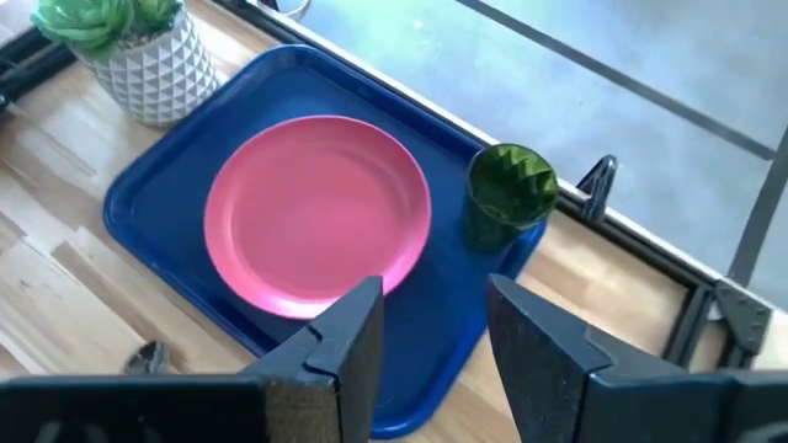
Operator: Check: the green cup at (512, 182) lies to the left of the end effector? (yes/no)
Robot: No
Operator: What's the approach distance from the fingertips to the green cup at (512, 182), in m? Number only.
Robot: 0.329
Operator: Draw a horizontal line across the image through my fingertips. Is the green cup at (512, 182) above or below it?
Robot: Above
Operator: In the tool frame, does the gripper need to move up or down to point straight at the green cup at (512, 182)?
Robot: down
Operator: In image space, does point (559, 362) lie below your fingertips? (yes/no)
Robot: Yes
